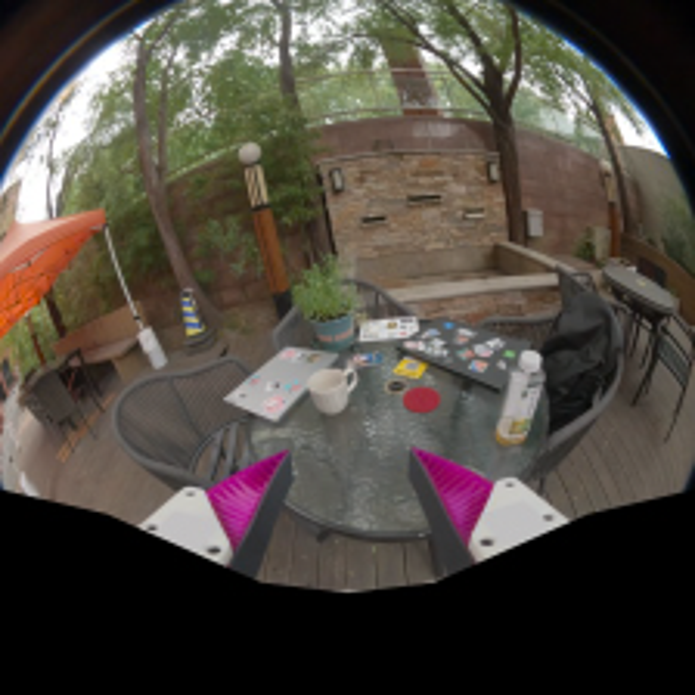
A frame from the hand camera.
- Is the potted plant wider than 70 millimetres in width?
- Yes
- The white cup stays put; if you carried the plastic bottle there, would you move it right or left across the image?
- Left
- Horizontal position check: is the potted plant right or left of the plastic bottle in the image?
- Left
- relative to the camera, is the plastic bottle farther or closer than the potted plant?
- Closer
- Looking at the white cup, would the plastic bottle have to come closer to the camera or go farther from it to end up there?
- Farther
